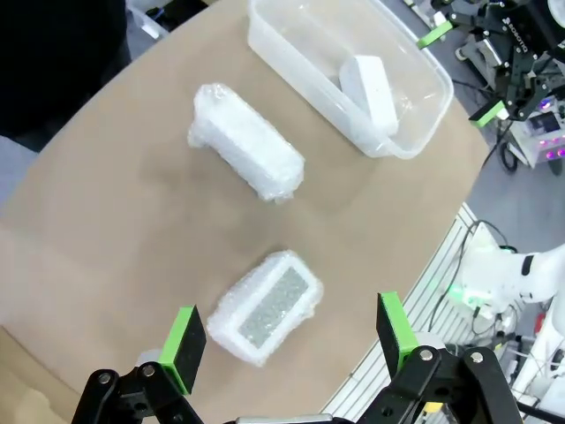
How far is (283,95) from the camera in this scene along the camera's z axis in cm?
48.4

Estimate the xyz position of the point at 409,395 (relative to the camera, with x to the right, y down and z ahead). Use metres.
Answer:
(0.035, 0.051, 0.078)

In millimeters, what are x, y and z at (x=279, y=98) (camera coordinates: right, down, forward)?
(-11, -186, 481)

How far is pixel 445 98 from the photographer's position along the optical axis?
1.545 ft

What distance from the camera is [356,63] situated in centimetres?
45.1

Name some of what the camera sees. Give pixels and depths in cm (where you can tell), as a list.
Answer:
- bare white clock (370, 91): 44.9 cm
- clear plastic tub (291, 62)

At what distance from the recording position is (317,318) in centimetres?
48.2

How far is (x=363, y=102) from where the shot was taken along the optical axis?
18.11 inches

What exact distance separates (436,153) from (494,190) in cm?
173.3

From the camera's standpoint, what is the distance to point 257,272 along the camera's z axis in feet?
1.358

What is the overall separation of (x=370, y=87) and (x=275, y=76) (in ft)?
0.492

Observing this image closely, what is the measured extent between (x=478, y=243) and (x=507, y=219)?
155.9 cm

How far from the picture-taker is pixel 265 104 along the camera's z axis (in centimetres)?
47.3

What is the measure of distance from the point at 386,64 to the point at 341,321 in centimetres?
45.9

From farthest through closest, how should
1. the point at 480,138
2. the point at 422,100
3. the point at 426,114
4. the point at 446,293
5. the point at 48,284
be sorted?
the point at 446,293
the point at 480,138
the point at 422,100
the point at 426,114
the point at 48,284

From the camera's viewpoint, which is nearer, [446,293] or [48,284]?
[48,284]

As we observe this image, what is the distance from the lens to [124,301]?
1.295 ft

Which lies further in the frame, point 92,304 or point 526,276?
point 526,276
